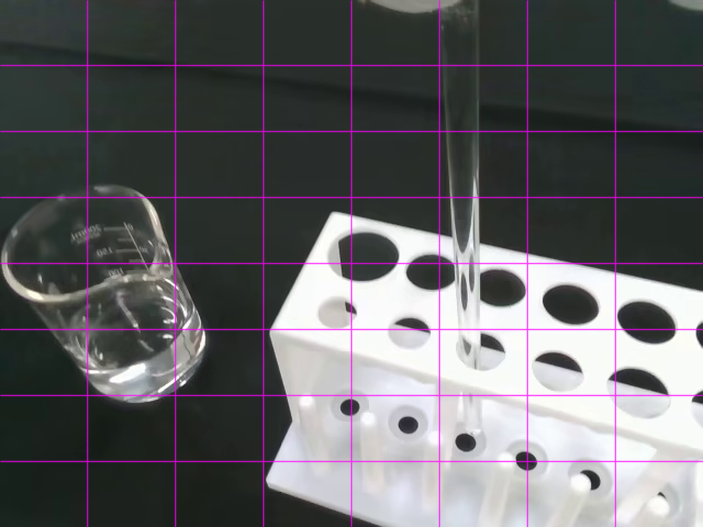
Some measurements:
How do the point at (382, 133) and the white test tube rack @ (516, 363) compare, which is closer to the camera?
white test tube rack @ (516, 363)
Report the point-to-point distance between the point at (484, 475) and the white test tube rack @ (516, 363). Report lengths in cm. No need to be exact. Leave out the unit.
9
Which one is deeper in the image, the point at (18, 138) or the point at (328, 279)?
point at (18, 138)
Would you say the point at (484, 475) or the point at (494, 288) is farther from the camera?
point at (494, 288)
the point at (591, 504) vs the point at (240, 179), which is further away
point at (240, 179)
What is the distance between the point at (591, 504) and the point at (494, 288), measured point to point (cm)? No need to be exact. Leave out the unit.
13
